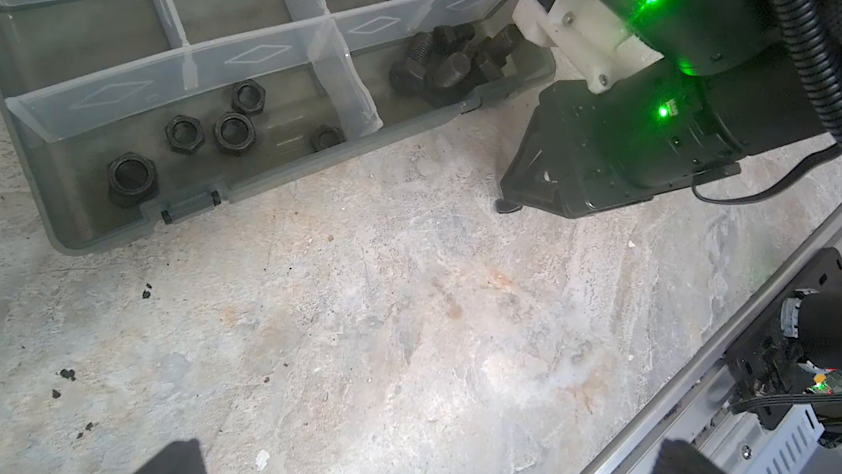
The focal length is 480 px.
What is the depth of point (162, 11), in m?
0.251
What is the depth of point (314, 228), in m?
0.289
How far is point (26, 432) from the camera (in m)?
0.217
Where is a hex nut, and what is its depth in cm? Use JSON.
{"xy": [129, 169], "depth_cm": 24.9}
